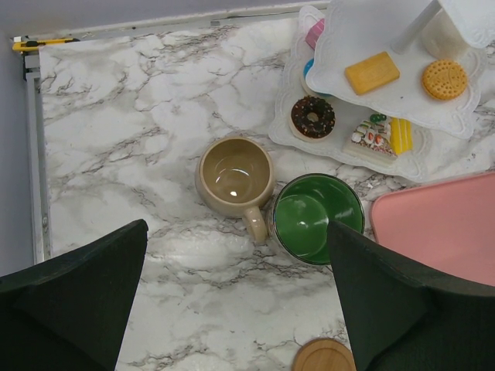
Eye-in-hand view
Query: With x growing to the right, is centre_x minus the orange cookie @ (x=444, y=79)'s x greater than zero?
Result: no
Query: One person says the beige mug @ (x=234, y=179) is left of the orange cookie in the camera view; another says right. Which word did the mistaken person use: right or left?
Result: right
Query: Using the usual image convention with the origin at the top-left corner, which has a smaller row index: the beige mug @ (x=234, y=179) or the orange cookie?
Result: the orange cookie
